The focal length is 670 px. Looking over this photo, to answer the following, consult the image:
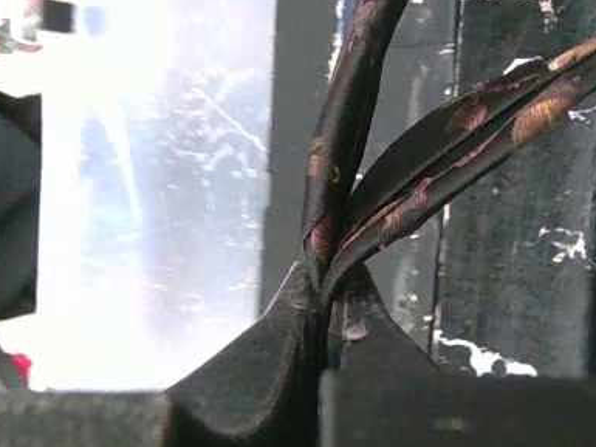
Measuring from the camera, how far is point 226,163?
0.375m

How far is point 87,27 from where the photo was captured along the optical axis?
60.8 cm

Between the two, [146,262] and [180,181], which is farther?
[146,262]

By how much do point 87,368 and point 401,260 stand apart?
42.5cm

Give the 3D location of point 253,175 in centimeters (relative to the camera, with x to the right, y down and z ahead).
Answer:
(-2.2, -2.5, 35.0)

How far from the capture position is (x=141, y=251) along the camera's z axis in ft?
1.602

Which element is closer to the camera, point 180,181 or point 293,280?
point 293,280

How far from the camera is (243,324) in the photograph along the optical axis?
0.360 m

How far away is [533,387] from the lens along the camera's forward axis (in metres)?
0.033

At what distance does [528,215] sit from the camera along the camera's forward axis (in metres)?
0.204

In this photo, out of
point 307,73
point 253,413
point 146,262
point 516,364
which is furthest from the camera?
point 146,262

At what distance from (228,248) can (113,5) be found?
278 mm

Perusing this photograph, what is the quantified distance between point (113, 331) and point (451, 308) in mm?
368

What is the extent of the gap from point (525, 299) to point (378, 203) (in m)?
0.105

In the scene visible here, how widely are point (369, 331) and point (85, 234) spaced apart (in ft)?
1.777

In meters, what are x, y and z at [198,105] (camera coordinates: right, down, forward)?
(-0.058, -0.071, 0.407)

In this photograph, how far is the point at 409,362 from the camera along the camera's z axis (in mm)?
87

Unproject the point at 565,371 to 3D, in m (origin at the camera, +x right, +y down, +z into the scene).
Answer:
(0.080, 0.044, 0.194)

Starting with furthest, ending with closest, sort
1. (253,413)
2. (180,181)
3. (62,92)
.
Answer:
1. (62,92)
2. (180,181)
3. (253,413)

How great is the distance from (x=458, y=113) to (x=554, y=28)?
9.0cm

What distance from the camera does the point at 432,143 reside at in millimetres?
125

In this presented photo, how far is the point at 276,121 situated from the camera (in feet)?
1.079

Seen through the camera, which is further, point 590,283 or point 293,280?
point 590,283
